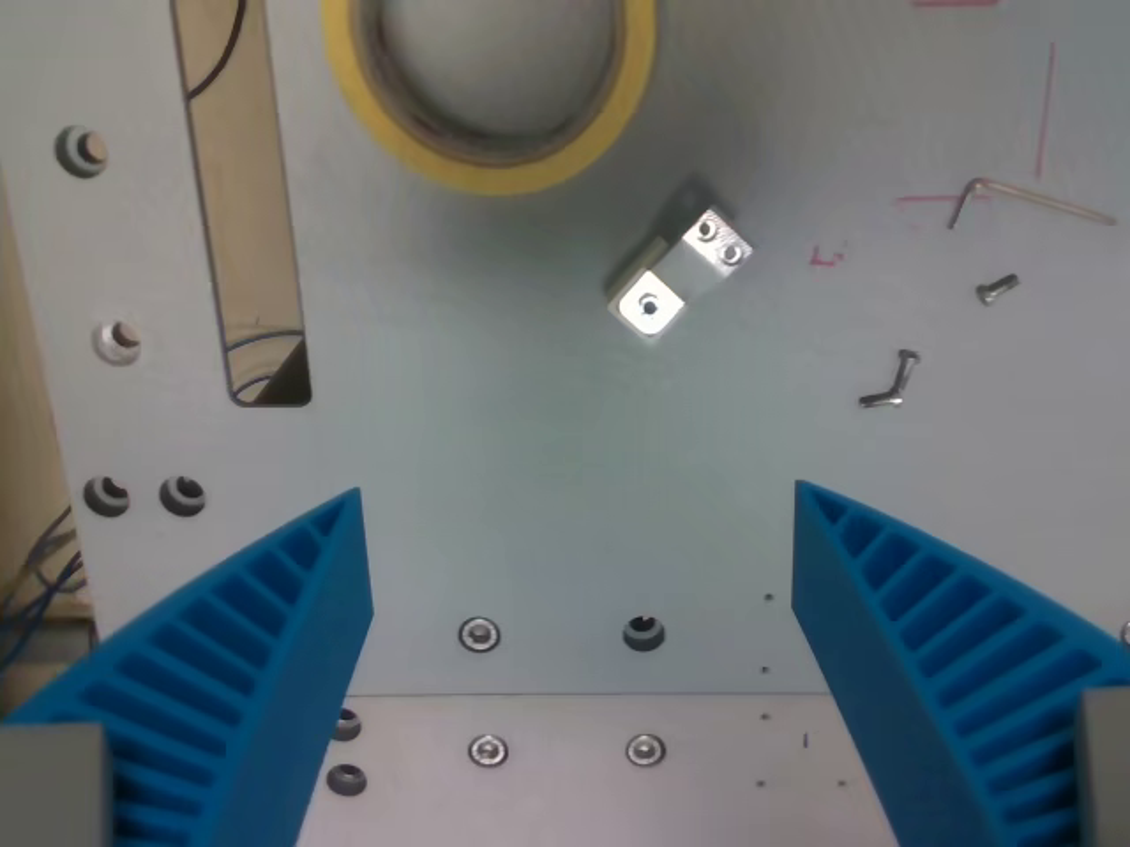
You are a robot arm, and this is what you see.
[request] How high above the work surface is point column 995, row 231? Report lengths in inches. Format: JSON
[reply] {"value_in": 0.0}
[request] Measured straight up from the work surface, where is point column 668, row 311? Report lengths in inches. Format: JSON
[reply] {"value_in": 0.8}
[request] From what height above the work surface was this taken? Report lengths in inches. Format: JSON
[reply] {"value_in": 15.2}
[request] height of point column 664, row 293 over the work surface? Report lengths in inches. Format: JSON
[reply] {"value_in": 0.9}
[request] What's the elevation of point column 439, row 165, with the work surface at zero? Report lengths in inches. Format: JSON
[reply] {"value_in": 2.0}
